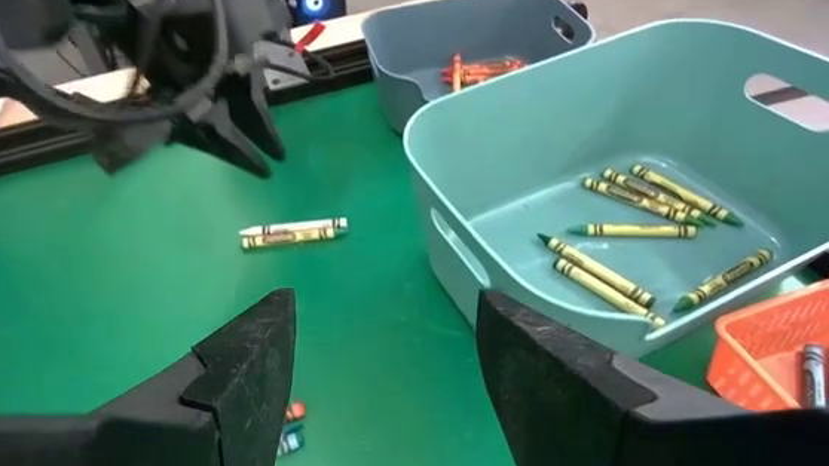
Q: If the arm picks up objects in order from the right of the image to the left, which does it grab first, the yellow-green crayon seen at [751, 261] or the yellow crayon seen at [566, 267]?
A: the yellow-green crayon
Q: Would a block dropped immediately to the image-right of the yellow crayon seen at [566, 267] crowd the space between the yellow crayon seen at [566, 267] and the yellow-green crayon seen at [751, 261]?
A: yes
